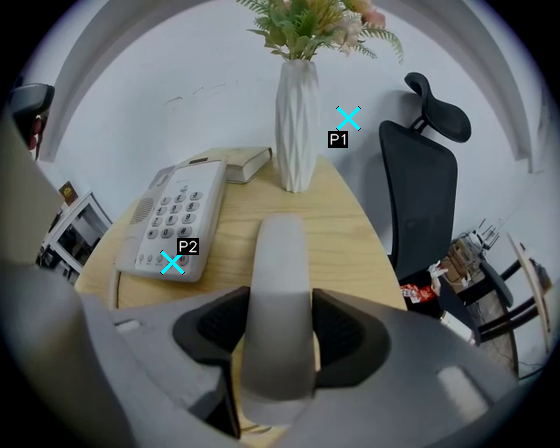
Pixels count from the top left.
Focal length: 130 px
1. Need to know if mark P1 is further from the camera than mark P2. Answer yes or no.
Yes
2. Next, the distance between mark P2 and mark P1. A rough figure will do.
~22 inches
